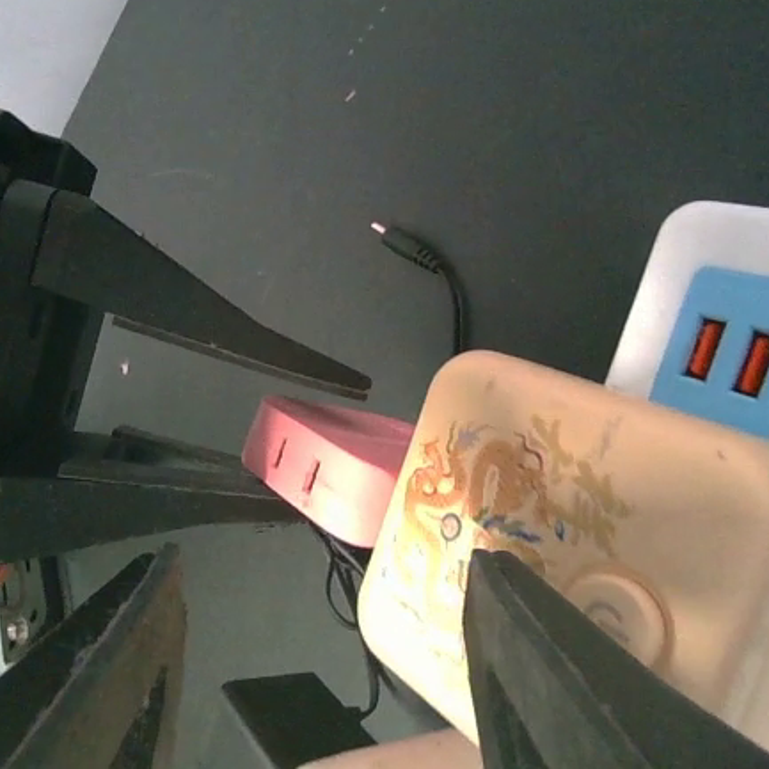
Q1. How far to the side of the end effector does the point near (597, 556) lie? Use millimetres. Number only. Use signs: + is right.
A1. +37

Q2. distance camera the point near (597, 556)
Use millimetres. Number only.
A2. 93

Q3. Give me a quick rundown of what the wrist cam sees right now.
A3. A dark surface holds several items, including a box-like object with a dragon design, a power strip with a panel of ports, and some cabling. Black gripper-like jaws reach in from the left near a small plug-like block. Two more blurry dark fingers show at the bottom edge.

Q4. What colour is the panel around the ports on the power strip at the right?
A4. Light blue

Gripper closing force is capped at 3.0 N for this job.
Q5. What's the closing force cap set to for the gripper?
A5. The closing force cap is 3.0 N.

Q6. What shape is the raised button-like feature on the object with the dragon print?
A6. It's round, like a flat disc.

